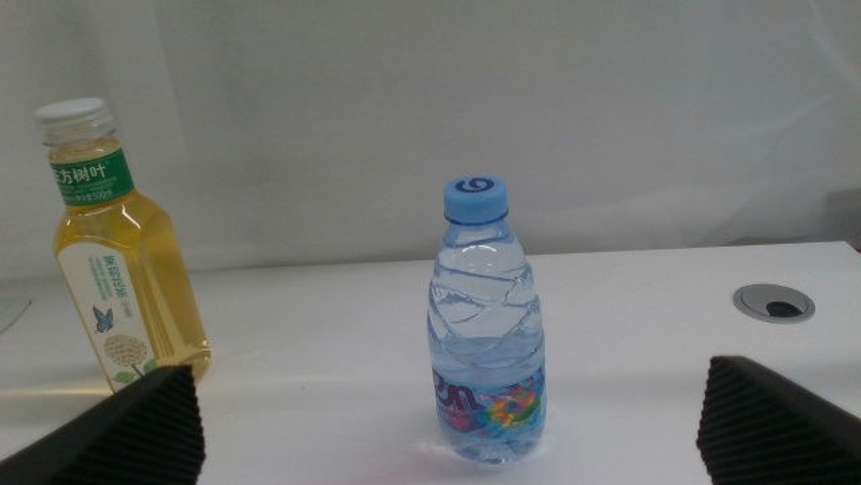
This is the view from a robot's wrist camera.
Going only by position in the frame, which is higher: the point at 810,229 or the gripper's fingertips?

The point at 810,229

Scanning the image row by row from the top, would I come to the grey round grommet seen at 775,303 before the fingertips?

Yes

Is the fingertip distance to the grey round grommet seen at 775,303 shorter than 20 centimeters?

No

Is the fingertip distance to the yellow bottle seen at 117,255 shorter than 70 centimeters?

Yes

